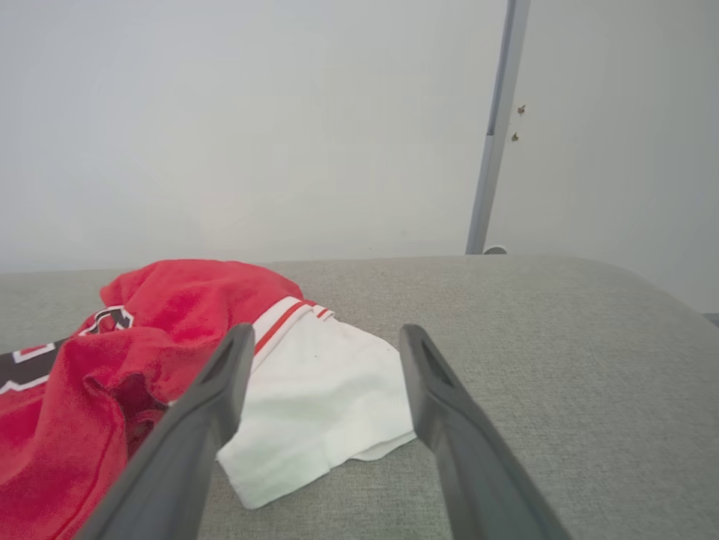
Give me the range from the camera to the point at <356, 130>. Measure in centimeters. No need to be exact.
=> 48
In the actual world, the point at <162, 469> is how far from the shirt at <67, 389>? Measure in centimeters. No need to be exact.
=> 10
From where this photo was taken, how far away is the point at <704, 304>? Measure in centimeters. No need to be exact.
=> 75
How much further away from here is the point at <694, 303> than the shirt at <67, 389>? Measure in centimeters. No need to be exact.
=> 62
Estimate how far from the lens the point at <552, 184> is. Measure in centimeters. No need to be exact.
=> 60
